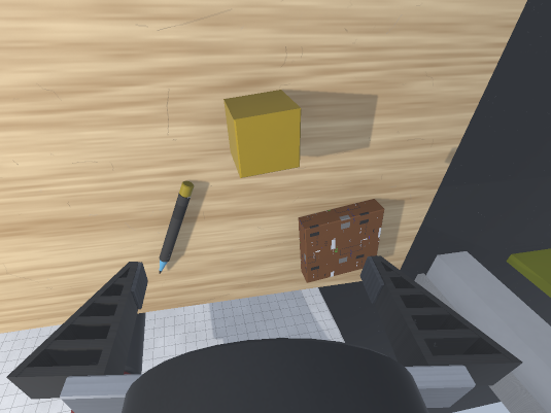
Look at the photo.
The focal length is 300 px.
**Relative to where the hand is now, is the marker left or right?**
left

**tcp to the marker along the approach axis, how far
Give it in cm.**
12.8

**In which direction and by how much should the end effector translate sideways to align with the cube at (264, 132) in cm?**
1.5 to the right

**L/R offset to the spot at (102, 216) from the tips in cm?**
13.0 to the left

**Is the box at (339, 239) leftward or rightward of the gripper?**
right

**Distance of the spot at (329, 213) from the gripper fingertips in cm?**
21.6

